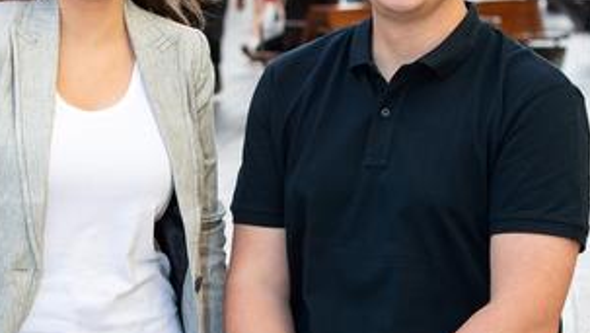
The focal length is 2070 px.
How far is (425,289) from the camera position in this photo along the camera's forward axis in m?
3.51

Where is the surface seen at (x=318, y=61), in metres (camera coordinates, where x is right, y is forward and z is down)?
(0.04, 3.75, -0.19)

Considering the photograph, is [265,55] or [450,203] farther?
[265,55]

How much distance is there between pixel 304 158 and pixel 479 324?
1.46 ft

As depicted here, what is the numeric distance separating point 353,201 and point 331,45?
0.36 meters

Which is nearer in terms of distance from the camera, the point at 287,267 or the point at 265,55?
the point at 287,267

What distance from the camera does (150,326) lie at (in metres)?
3.70

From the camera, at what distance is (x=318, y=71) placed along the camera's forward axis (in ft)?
12.2

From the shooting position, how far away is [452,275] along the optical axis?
3520 mm

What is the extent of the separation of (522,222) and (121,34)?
0.85m

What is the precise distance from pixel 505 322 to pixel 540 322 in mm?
79

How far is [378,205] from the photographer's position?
3.52 m

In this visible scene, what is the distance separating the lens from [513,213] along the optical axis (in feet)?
11.4

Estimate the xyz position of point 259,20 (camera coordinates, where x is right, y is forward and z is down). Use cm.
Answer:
(-41, 2399, -170)

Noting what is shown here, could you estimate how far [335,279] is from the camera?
356cm

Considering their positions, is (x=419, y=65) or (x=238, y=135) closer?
(x=419, y=65)

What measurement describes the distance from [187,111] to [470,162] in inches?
22.2

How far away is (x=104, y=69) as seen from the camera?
148 inches

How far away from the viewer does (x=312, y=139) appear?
3.64 m

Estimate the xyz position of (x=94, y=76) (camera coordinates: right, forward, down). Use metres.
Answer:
(-0.36, 3.74, -0.16)

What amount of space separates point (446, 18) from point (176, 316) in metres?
0.74
